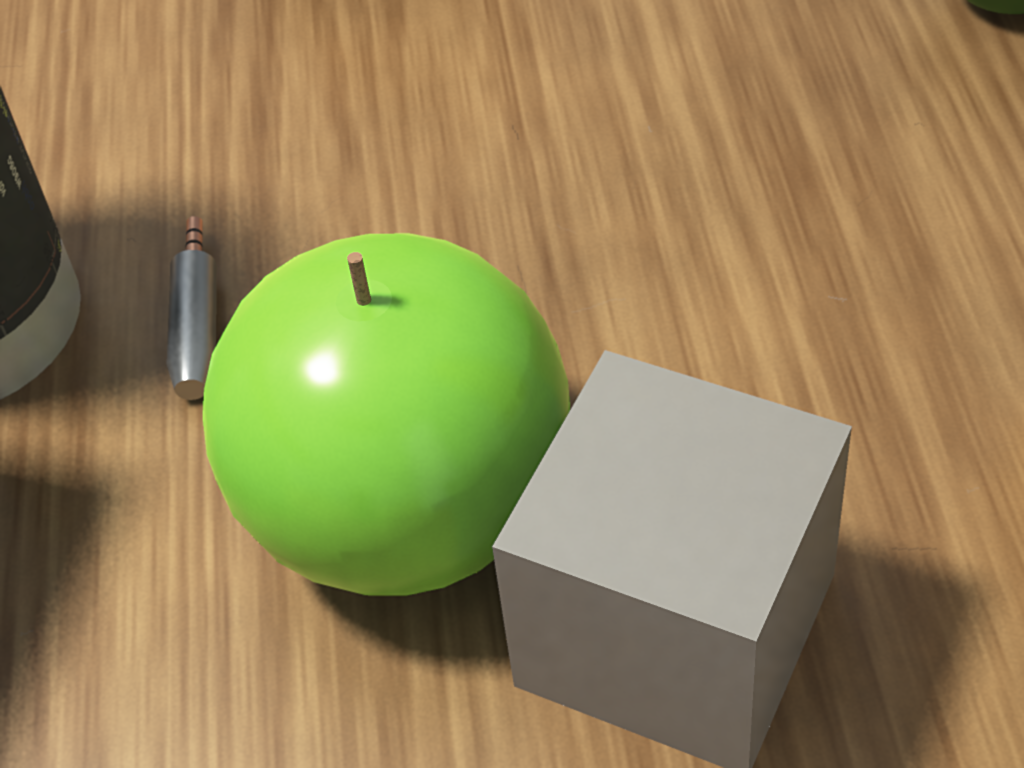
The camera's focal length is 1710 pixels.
**Question:** Out of the block at pixel [672, 557] and the plug at pixel [191, 314], which is closer in?
**Answer:** block

**Question:** How far does the point at [541, 320] lie from the point of view of this shot, in cm? Leave out the unit.
**Answer:** 29.9

**Question:** Which is closer: the point at [1005, 12], the point at [378, 399]?
**Answer:** point at [378, 399]

**Question:** Checking: how far is the plug at pixel [191, 314] from the point at [130, 476], in cm? Leave out the unit.
**Answer:** 3.6

